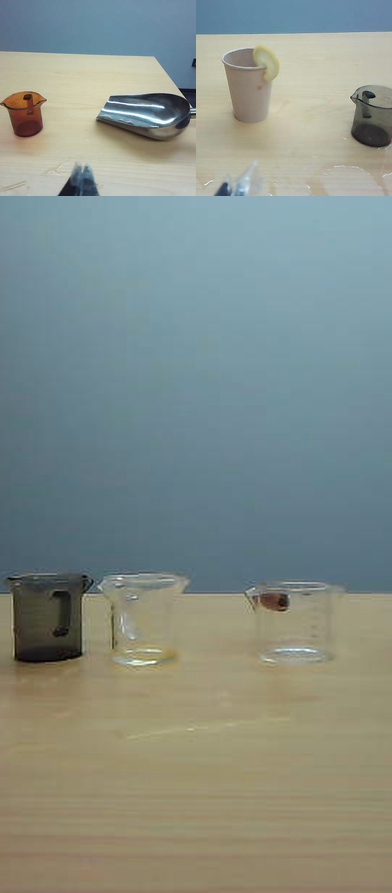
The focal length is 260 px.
The straight-line distance between the gripper tips and the paper cup at (x=248, y=90) is 0.264 m.
